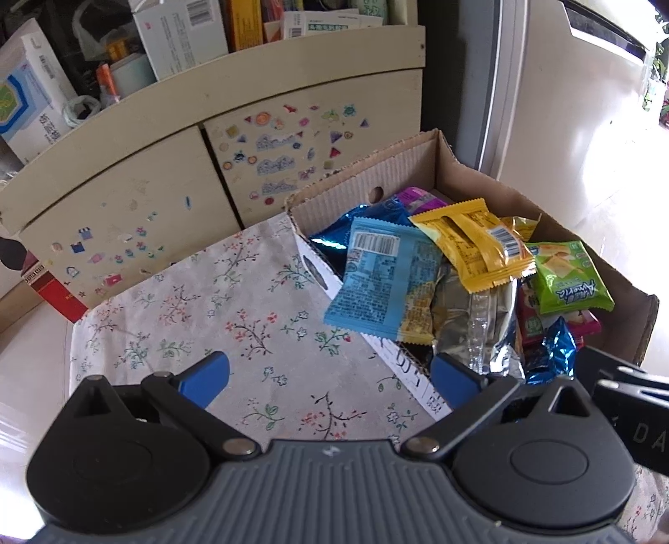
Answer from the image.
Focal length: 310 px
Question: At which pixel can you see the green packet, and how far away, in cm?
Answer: 568,275, 19.1 centimeters

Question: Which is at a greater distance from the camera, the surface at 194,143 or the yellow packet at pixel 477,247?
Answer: surface at 194,143

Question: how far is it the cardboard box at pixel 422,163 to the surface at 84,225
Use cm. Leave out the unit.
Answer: 39.9

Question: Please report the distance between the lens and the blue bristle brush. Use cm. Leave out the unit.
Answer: not in view

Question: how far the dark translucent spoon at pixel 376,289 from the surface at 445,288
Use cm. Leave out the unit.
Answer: not in view

